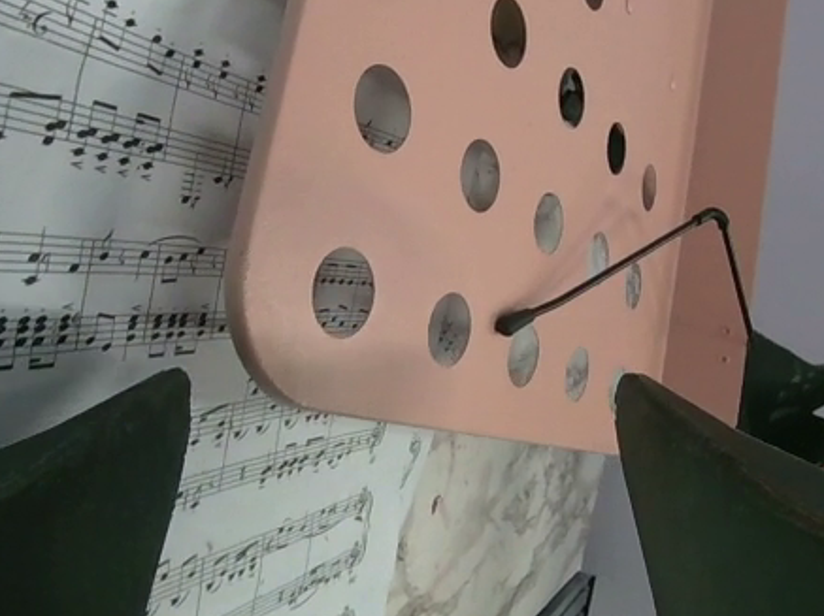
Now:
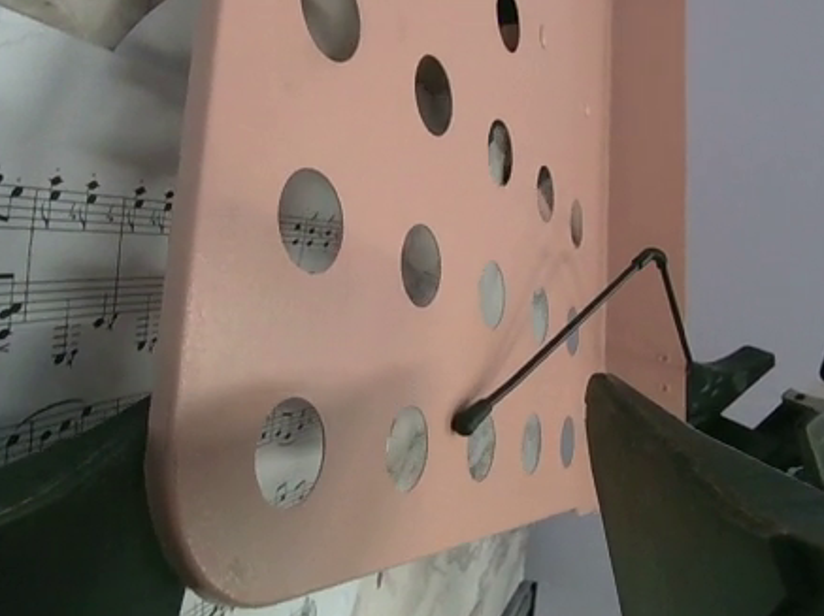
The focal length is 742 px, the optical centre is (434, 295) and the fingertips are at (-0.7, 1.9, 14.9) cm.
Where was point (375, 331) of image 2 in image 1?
[430, 218]
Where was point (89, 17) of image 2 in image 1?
out of view
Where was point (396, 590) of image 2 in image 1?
[449, 522]
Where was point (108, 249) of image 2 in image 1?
[232, 120]
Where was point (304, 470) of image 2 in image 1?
[353, 315]
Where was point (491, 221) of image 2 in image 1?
[555, 156]
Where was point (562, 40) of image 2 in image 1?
[651, 11]
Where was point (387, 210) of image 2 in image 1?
[452, 119]
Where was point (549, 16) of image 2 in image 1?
out of view
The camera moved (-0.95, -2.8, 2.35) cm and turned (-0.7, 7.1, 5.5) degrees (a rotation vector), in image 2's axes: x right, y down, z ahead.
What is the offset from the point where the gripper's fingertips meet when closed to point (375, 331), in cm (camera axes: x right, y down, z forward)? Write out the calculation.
Same point in image 1: (430, 218)
Lens distortion: small
With the camera's turn undone = (430, 218) rotated by (0.7, -7.1, -5.5) degrees = (330, 213)
Disparity in y = 213 − 331 = -118 px
Pixels from centre = 213 − 295 = -82 px
Depth = (focal length × move down − pixels from centre × move ahead) ÷ disparity = (742 × (-2.8) − (-82) × 2.35) ÷ (-118) = (-2077.6 − (-192.7)) ÷ (-118) = -1884.9 ÷ (-118) = 16.0 cm
Right of the camera = (x − centre x) × depth ÷ focal length = (375 − 434) × 16.0 ÷ 742 = -1.3 cm
Down from the camera = (y − centre y) × depth ÷ focal length = (331 − 295) × 16.0 ÷ 742 = 0.8 cm
Offset = (right, down, depth) − fingertips = (-1.3, 0.8, 16.0) − (-0.7, 1.9, 14.9) = (-0.6, -1.1, 1.1) cm
Would the fingertips close on that exact spot? no
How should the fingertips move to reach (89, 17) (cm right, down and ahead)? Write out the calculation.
Same point in image 1: out of view, so can't triangulate
Depth ≈ 13.1 cm
Right of the camera = (x − centre x) × depth ÷ focal length = (89 − 434) × 13.1 ÷ 742 = -6.1 cm
Down from the camera = (y − centre y) × depth ÷ focal length = (17 − 295) × 13.1 ÷ 742 = -4.9 cm
Offset = (right, down, depth) − fingertips = (-6.1, -4.9, 13.1) − (-0.7, 1.9, 14.9) = (-5.4, -6.8, -1.8) cm
Would the fingertips close on that exact spot? no
